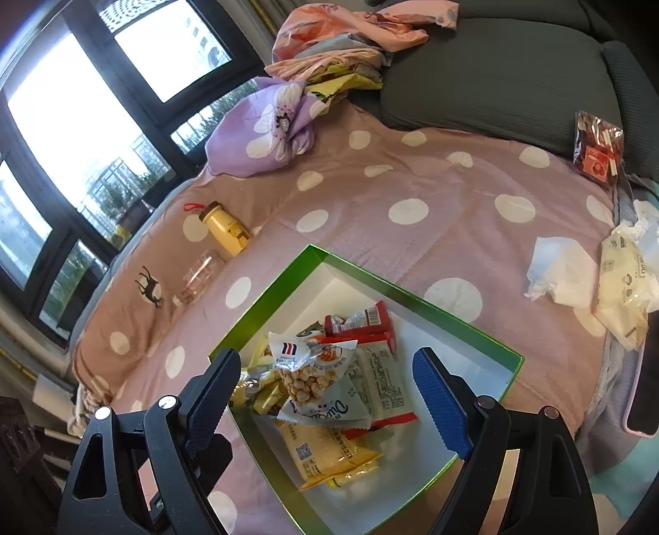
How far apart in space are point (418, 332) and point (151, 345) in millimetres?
663

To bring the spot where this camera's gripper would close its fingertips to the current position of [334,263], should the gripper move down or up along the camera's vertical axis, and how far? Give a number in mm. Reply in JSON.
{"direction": "up", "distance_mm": 58}

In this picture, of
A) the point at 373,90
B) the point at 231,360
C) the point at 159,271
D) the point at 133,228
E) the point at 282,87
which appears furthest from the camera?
the point at 133,228

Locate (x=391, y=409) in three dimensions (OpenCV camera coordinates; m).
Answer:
(0.057, 0.113, 0.199)

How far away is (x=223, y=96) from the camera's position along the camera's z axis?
1.001m

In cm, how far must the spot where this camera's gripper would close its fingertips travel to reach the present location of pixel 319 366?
4.7

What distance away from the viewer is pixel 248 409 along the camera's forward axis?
0.241m

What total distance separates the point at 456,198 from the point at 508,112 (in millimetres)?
278

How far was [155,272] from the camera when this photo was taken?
544 millimetres

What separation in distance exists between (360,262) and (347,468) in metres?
0.273

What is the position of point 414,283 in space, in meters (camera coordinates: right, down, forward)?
(0.108, 0.003, 0.303)

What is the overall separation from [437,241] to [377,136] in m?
0.448

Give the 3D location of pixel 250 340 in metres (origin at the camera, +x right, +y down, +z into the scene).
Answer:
(-0.102, 0.077, 0.319)

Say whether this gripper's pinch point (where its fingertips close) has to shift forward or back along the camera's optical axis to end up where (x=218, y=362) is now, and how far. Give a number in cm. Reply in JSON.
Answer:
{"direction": "back", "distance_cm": 3.4}

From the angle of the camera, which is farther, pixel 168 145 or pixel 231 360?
pixel 168 145

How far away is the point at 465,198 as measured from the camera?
351 millimetres

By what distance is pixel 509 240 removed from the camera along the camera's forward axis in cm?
26.9

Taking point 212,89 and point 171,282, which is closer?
point 171,282

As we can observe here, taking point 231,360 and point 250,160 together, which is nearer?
point 231,360

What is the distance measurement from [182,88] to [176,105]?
104 millimetres

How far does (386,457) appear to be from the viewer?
0.190 m

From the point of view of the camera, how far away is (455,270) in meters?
0.286

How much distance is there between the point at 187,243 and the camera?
0.563 m

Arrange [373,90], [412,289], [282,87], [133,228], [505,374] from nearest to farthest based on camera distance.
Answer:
[505,374], [412,289], [282,87], [373,90], [133,228]

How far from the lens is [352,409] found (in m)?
0.177

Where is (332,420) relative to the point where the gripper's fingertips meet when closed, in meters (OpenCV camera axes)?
(0.003, 0.073, 0.050)

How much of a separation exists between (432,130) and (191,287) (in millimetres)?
726
